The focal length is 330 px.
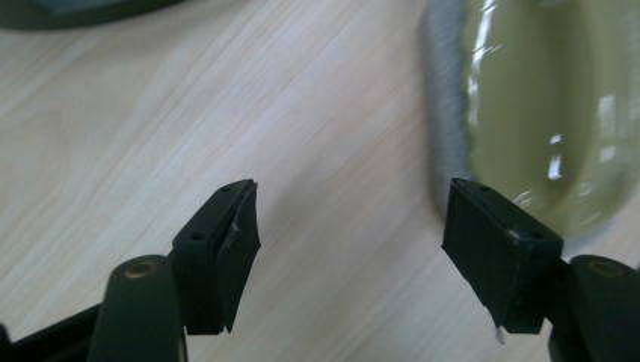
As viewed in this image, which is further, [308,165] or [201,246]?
[308,165]

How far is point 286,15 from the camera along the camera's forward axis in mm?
147

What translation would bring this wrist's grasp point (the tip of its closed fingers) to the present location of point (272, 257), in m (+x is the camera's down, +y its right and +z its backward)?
(0.027, -0.031, -0.037)

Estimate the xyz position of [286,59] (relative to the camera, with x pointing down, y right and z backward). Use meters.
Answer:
(-0.055, -0.015, -0.148)

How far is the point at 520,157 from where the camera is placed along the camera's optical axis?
0.443 ft

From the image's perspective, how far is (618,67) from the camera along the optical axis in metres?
0.119

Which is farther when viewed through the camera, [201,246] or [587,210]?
[587,210]

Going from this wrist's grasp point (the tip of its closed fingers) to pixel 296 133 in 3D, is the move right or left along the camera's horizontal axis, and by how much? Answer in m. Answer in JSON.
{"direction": "left", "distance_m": 0.020}

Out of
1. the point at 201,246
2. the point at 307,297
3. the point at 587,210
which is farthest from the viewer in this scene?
the point at 307,297

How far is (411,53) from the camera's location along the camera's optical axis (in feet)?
0.501

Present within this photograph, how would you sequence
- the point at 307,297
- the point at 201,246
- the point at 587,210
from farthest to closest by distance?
the point at 307,297 > the point at 587,210 > the point at 201,246

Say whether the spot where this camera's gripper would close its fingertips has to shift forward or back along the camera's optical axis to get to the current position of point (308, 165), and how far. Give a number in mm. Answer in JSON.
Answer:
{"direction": "forward", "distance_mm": 37}

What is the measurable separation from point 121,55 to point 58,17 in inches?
0.93

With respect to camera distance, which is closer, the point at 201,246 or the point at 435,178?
the point at 201,246

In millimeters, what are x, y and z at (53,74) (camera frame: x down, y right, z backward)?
(-46, -114, -139)

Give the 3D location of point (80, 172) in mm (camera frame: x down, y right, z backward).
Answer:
(-4, -104, -141)

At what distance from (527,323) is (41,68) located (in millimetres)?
195

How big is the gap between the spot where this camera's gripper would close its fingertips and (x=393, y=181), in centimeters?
4.8

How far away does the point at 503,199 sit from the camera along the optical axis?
0.280 ft

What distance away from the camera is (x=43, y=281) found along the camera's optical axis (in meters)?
0.141

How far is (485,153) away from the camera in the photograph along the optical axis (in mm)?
137

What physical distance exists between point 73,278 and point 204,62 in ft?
0.364

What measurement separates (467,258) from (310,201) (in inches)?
3.03

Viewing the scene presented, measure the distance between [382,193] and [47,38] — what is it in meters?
0.160

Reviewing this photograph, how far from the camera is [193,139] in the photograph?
0.476 feet

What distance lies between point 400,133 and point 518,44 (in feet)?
0.192

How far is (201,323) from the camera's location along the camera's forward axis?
71 mm
